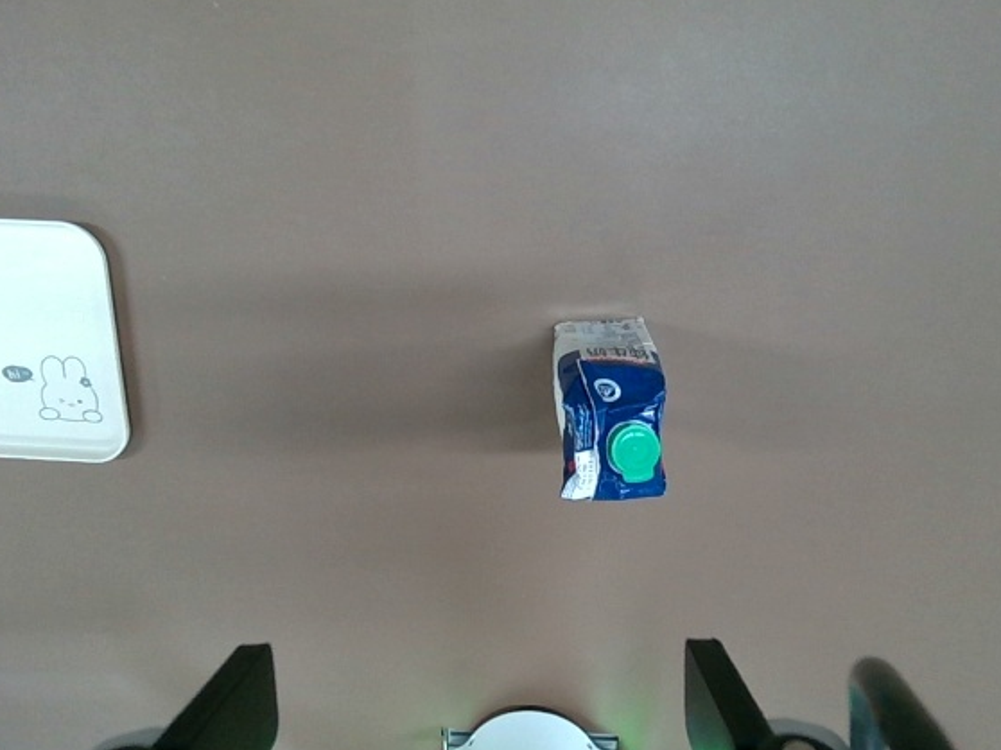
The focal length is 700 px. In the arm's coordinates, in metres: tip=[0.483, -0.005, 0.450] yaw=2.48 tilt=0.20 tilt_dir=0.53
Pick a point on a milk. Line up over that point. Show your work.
Milk: pixel (610, 433)
Spot straight below the gripper: (545, 313)
Gap right in the picture ≈ 0.045 m
Gap up in the picture ≈ -0.037 m
Picture right, in the arm's axes = (cos(yaw), sin(yaw)) = (cos(2.48), sin(2.48)) = (-0.789, 0.614)
Picture up, in the arm's axes = (-sin(yaw), cos(yaw)) = (-0.614, -0.789)
Move = gap right × picture right + gap up × picture up = 0.045 × (-0.789, 0.614) + (-0.037) × (-0.614, -0.789) = (-0.013, 0.057) m
New position = tip + move = (0.483, -0.005) + (-0.013, 0.057) = (0.470, 0.052) m
Distance to move = √((-0.013)² + 0.057²) = 0.058 m
Lined up to begin with (within 0.02 m)? 0.058 ≥ 0.02, so no
